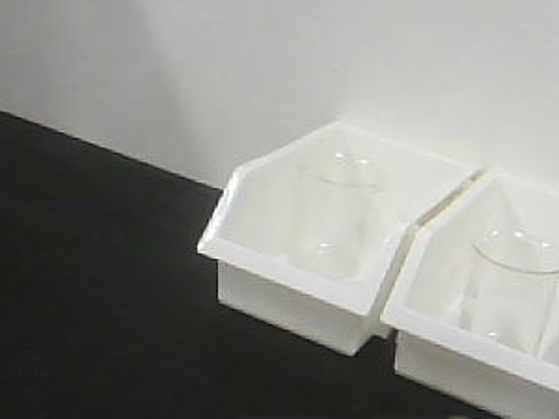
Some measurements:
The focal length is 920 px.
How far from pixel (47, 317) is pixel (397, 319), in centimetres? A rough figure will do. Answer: 27 cm
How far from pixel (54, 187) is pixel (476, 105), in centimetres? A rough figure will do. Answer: 42 cm
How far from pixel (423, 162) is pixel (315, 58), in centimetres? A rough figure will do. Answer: 15 cm
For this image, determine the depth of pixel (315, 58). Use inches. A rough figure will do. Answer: 35 in
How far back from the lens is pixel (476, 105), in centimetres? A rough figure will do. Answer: 83 cm
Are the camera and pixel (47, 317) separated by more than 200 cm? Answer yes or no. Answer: no
